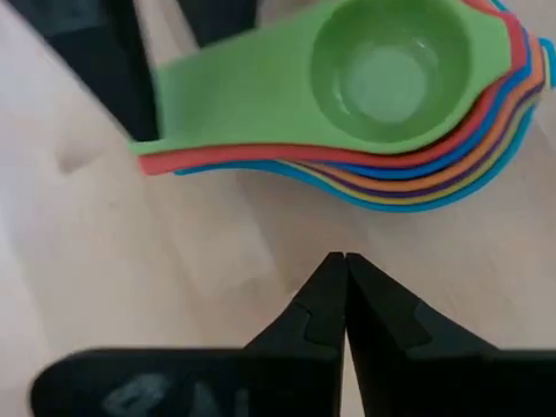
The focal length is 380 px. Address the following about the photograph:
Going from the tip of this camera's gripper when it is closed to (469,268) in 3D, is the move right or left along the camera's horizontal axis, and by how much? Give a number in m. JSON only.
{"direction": "right", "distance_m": 0.067}

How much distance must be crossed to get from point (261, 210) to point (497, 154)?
0.114 m

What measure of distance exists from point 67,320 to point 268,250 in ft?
0.403

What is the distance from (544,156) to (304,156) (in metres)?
0.121

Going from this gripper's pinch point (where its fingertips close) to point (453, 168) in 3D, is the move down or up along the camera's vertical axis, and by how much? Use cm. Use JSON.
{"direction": "up", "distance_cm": 3.1}

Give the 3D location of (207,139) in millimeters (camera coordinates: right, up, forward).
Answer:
(-21, 21, 120)

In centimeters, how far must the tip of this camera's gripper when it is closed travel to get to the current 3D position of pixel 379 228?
7.6

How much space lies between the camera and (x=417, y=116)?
108mm

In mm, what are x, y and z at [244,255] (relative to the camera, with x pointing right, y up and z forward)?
(-16, -24, 195)

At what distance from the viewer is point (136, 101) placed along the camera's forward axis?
0.108 metres

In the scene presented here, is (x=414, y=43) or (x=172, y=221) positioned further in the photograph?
(x=172, y=221)

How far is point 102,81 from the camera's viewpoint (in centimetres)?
10.6

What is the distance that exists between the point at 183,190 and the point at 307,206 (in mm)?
68

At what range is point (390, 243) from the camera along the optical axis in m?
0.176

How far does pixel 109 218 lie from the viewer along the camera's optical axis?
0.217 meters

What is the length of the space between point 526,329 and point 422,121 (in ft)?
0.384

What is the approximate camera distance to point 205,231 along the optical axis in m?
0.201

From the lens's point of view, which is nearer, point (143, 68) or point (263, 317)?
point (143, 68)

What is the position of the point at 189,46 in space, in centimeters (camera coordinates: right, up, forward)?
(-4.7, 8.7, 20.9)

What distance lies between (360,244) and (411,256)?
0.080 ft

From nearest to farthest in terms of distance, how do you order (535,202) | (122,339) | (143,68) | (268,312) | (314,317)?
(314,317) → (143,68) → (535,202) → (268,312) → (122,339)

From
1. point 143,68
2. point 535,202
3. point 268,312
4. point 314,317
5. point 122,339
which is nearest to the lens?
point 314,317

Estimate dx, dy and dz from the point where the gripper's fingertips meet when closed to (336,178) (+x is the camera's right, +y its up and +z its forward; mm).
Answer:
(-2, 28, 14)

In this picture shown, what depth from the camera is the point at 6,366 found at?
0.755 feet

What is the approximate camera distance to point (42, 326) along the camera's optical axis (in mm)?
225

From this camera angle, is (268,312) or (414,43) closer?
(414,43)

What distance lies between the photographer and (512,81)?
98 millimetres
